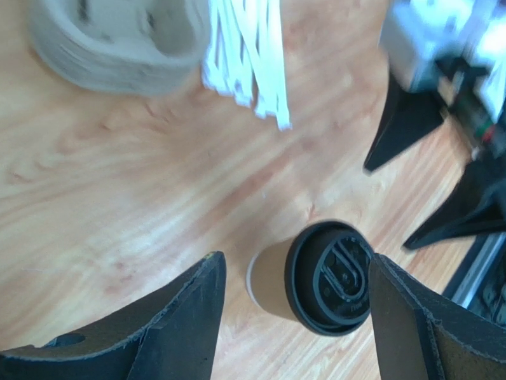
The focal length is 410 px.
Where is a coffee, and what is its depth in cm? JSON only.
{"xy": [318, 278], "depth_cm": 30.1}
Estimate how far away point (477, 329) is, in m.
0.081
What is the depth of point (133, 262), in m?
0.322
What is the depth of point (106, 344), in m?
0.069
